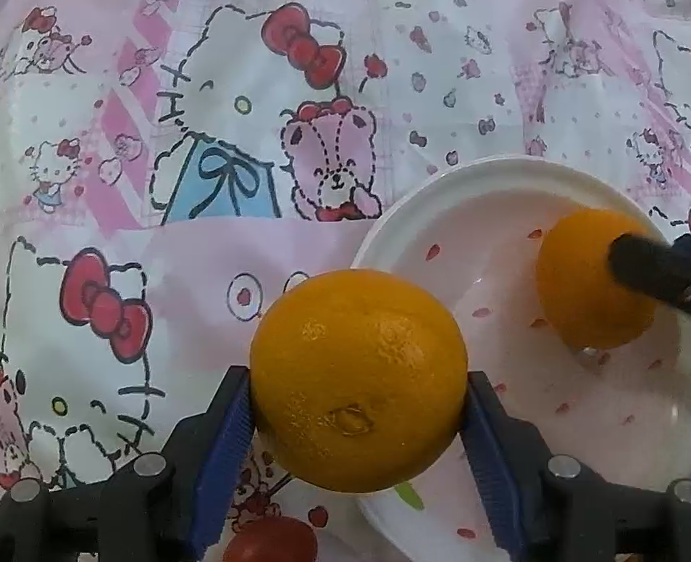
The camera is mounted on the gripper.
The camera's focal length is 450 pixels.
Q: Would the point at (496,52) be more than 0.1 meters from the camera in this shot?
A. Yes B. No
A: A
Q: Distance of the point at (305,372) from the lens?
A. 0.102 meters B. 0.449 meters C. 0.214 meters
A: A
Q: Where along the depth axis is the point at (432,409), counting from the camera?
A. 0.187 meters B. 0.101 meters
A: B
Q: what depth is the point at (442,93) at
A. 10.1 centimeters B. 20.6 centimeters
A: B
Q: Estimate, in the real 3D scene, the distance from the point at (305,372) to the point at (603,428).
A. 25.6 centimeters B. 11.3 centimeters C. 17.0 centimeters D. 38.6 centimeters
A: C
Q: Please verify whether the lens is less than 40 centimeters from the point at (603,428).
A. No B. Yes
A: B
